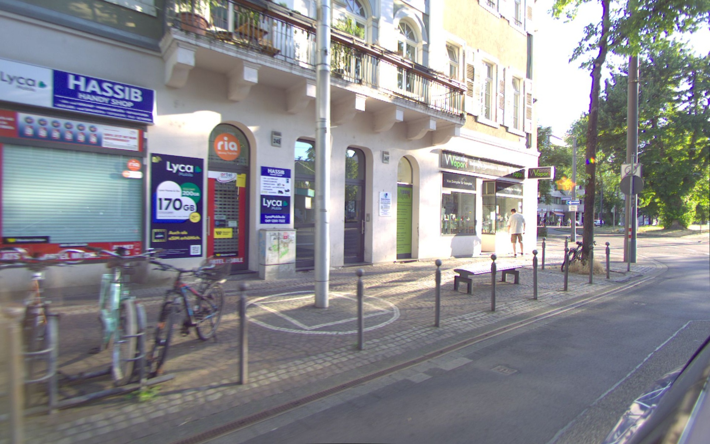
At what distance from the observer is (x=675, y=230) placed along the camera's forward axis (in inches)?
1446

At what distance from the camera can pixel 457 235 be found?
13.4m

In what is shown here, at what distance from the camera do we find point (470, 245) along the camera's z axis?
13864 mm

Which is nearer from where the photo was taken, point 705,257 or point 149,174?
point 149,174

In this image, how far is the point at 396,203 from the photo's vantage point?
11.4 metres

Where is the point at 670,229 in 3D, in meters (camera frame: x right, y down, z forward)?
(32.99, 1.16, 37.84)

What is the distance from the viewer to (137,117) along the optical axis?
22.1 feet

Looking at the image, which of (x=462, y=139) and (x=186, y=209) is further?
(x=462, y=139)

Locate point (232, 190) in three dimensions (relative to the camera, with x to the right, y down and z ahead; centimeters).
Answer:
(-283, -63, 879)

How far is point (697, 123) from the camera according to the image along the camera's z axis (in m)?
34.6

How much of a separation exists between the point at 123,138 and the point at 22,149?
1.44 meters

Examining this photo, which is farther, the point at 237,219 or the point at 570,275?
the point at 570,275

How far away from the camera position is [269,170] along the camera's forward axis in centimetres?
864

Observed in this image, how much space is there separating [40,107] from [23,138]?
21.8 inches

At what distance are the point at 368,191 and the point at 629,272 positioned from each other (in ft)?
25.4

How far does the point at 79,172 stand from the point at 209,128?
2.76m

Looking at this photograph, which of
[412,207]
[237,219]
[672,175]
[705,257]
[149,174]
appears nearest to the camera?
[149,174]

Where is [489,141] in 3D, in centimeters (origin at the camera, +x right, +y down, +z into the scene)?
(554, -293, 1458)

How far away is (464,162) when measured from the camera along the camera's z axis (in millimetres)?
13414

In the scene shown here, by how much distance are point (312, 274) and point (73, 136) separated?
17.3 feet

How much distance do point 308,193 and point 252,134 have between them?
107 inches

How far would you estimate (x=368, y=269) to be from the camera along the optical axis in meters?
9.80

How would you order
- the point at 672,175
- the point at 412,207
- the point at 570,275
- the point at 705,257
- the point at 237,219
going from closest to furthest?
the point at 237,219 → the point at 570,275 → the point at 412,207 → the point at 705,257 → the point at 672,175
